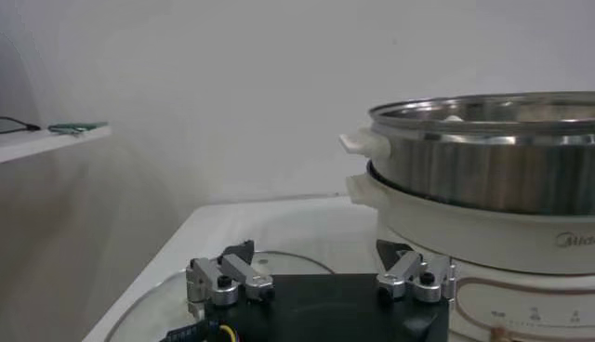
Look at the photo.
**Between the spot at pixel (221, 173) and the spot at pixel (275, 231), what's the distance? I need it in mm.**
225

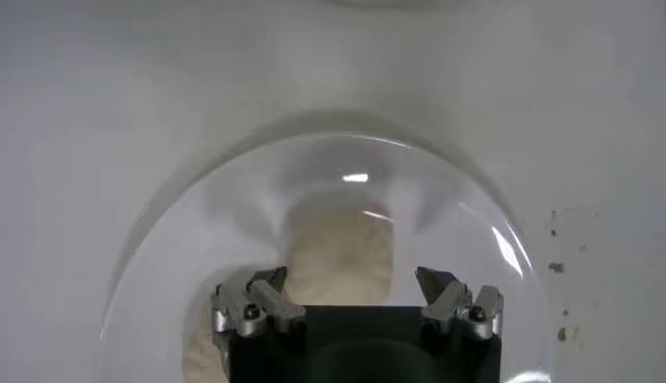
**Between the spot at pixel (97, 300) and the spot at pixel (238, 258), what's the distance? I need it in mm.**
100

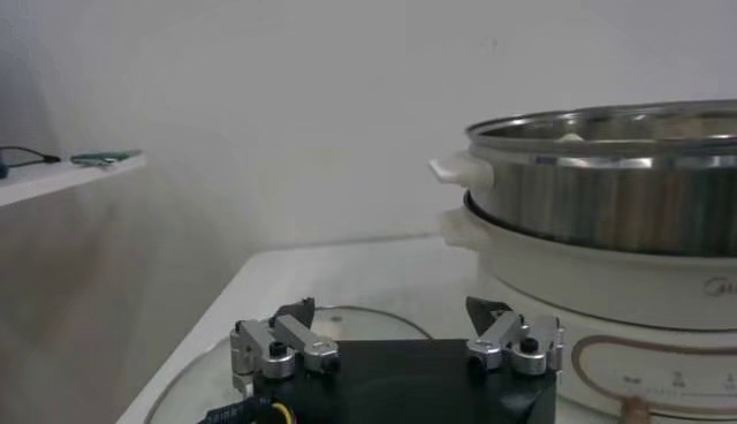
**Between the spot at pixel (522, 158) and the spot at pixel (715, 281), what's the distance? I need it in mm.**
138

